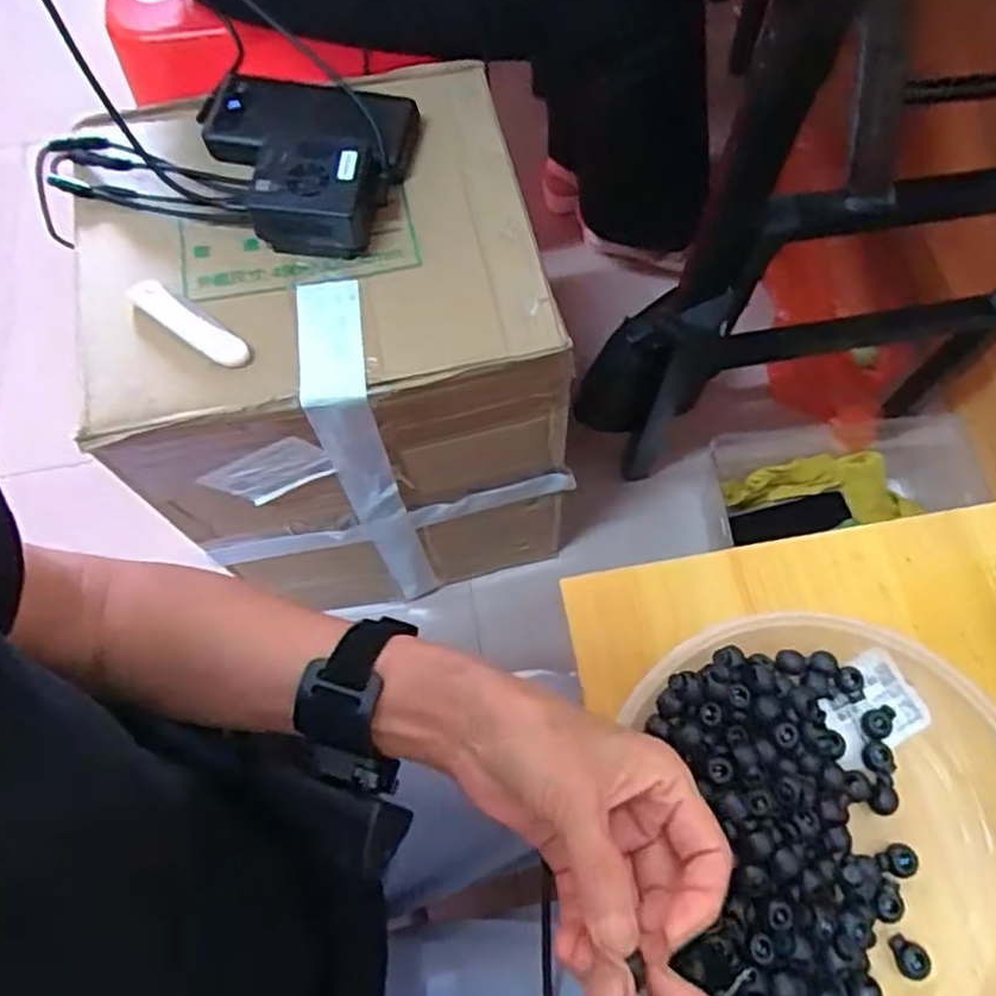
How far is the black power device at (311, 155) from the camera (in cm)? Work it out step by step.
Edge pixels: (201, 136), (419, 136)
True size ≈ 16.4 cm
Size in the image = 419 - 201 = 218 px
Focal length ≈ 780 px
Depth = focal length × true size / size in the image = 780 × 16.4 / 218 = 58.7 cm
